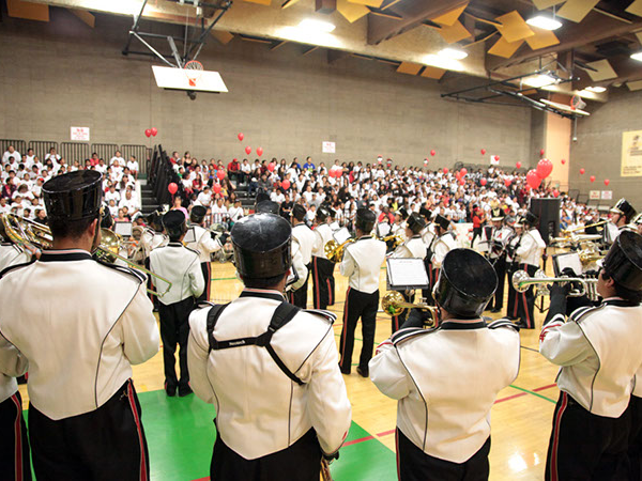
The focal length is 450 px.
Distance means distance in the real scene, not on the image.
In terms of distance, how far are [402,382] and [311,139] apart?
2114cm

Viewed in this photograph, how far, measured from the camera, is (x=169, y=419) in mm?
4245

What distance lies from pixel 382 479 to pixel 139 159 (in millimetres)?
17870

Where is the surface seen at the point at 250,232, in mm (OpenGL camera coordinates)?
(-289, 33, -1865)

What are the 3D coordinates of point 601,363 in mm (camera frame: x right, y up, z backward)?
(1473, -648, -2328)

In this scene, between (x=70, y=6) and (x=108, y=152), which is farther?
(x=108, y=152)

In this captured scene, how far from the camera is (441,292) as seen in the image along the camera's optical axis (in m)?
1.98

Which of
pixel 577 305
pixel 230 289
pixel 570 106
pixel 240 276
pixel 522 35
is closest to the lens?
pixel 240 276

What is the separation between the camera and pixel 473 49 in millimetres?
21120

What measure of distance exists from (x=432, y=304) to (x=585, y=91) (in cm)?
2598

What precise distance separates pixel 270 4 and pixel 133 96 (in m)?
6.87

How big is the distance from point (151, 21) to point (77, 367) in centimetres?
1986

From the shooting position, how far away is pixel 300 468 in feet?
6.35

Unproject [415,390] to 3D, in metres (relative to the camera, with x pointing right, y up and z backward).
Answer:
(0.42, -0.66, -1.97)

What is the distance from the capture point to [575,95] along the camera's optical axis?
26.7 meters

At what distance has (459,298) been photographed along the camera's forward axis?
188cm

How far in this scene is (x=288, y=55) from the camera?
21458mm

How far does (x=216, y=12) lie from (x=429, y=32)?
377 inches

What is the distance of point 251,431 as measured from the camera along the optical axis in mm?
1868

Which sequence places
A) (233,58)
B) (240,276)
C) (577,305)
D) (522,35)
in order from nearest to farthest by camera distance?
(240,276) < (577,305) < (522,35) < (233,58)

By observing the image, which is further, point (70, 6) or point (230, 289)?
point (70, 6)

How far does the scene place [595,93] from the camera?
2745 centimetres
